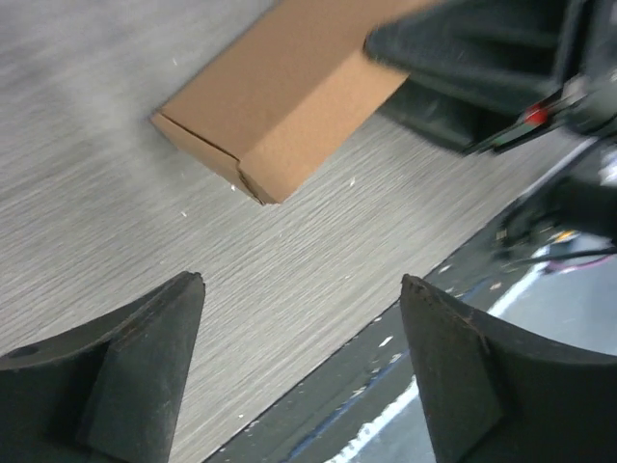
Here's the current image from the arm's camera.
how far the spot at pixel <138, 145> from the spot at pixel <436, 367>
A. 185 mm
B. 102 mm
A. 185 mm
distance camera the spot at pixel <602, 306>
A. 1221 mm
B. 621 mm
B. 621 mm
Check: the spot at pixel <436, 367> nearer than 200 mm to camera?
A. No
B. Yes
B. Yes
